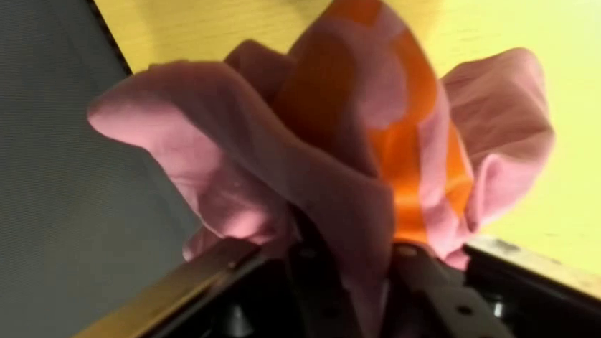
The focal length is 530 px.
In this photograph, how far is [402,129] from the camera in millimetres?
141

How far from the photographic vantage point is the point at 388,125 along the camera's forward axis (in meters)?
0.14

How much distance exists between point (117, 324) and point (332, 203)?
0.06m

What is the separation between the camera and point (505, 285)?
0.399 feet

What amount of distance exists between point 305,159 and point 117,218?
43.4cm

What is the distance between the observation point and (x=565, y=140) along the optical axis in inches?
19.26

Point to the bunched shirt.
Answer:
(232, 134)

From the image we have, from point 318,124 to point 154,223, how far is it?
0.48 m

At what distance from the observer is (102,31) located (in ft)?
1.60

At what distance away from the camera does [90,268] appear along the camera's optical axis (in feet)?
1.55

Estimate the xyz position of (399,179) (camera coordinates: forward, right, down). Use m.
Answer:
(0.142, 0.026, 0.003)

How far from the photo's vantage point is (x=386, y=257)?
0.13 m

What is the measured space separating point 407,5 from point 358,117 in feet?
1.03

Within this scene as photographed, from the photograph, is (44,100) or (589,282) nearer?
(589,282)

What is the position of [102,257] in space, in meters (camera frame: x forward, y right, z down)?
(0.490, -0.191, 0.085)

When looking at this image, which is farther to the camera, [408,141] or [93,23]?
[93,23]

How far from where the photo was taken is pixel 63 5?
1.489 ft

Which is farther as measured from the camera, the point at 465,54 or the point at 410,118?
the point at 465,54
